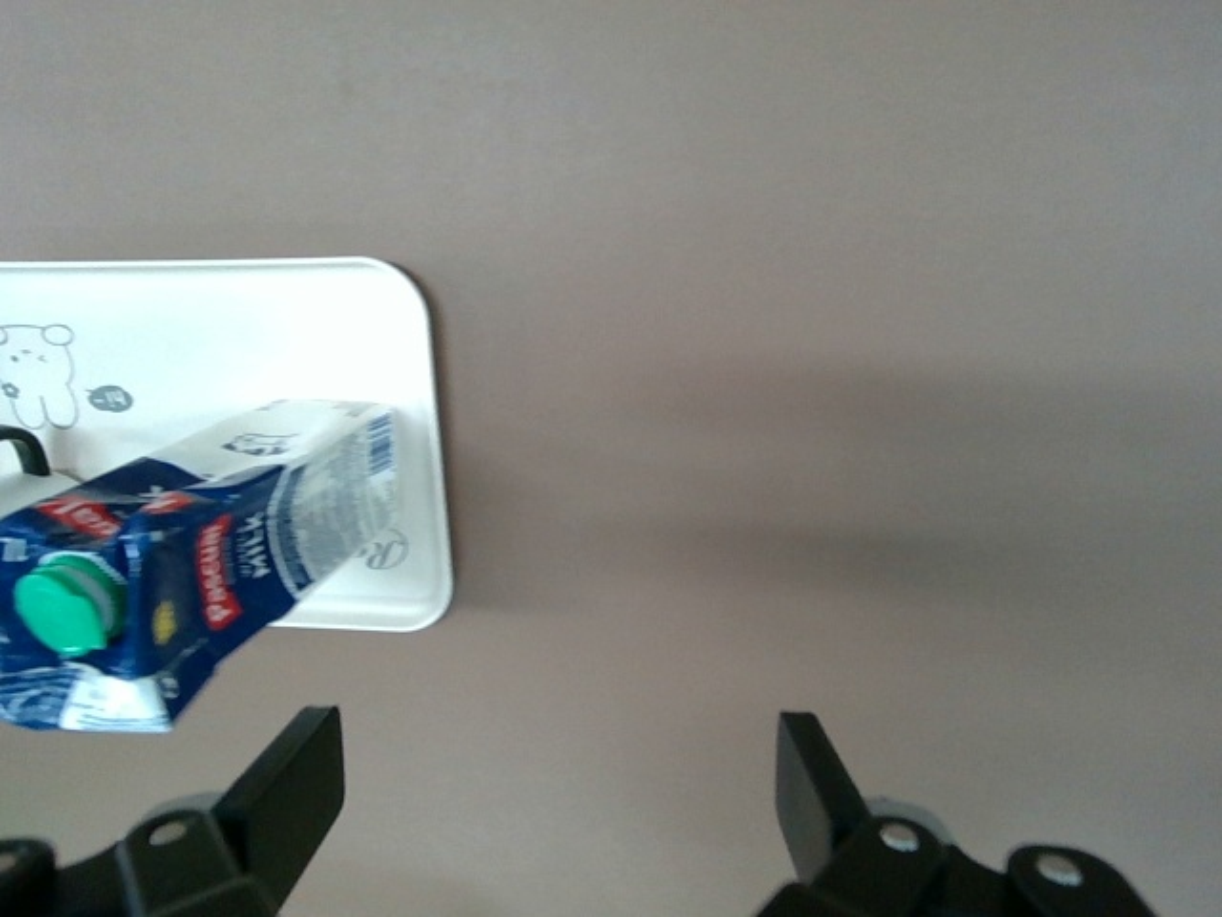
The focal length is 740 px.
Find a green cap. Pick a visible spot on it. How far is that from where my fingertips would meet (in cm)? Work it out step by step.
Where the fingertips would meet: pixel (567, 730), depth ≈ 16.4 cm
Green cap: pixel (69, 600), depth ≈ 23.1 cm
Forward = object depth − fingertip depth = 23.1 − 16.4 = 6.7 cm
Right of the fingertips ≈ -16.2 cm
Down from the fingertips ≈ -1.6 cm
Straight-line distance = √(forward² + right² + down²) = √(6.7² + (-16.2)² + (-1.6)²) = 17.6 cm
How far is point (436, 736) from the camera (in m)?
0.484
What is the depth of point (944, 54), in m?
0.337
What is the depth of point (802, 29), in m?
0.339
